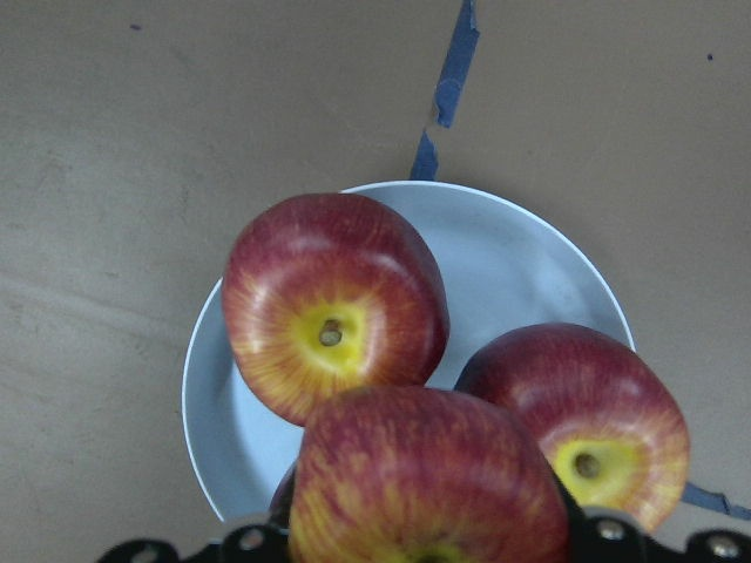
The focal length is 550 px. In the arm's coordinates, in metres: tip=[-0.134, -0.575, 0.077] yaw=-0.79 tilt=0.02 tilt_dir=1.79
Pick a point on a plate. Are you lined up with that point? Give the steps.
Plate: pixel (512, 272)
Where the gripper would land: (409, 398)
Error right in the picture: about 0.044 m
Error up in the picture: about 0.055 m
Picture right, in the arm's axes = (cos(yaw), sin(yaw)) = (cos(-0.79), sin(-0.79)) = (0.704, -0.710)
Picture up, in the arm's axes = (-sin(yaw), cos(yaw)) = (0.710, 0.704)
Move = error right * picture right + error up * picture up = 0.044 * (0.704, -0.710) + 0.055 * (0.710, 0.704) = (0.070, 0.007) m
New position = tip + move = (-0.134, -0.575) + (0.070, 0.007) = (-0.064, -0.568) m
Length of the move = sqrt(0.070^2 + 0.007^2) = 0.070 m
Lined up (within 0.02 m)? 0.070 >= 0.02, so no
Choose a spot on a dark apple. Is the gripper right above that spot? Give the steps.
Dark apple: pixel (335, 307)
Where the gripper would land: (409, 398)
Error right in the picture: about -0.024 m
Error up in the picture: about 0.052 m
Picture right, in the arm's axes = (cos(yaw), sin(yaw)) = (cos(-0.79), sin(-0.79)) = (0.704, -0.710)
Picture up, in the arm's axes = (-sin(yaw), cos(yaw)) = (0.710, 0.704)
Move = error right * picture right + error up * picture up = -0.024 * (0.704, -0.710) + 0.052 * (0.710, 0.704) = (0.020, 0.054) m
New position = tip + move = (-0.134, -0.575) + (0.020, 0.054) = (-0.114, -0.521) m
Length of the move = sqrt(0.020^2 + 0.054^2) = 0.058 m
Lined up (within 0.02 m)? 0.058 >= 0.02, so no
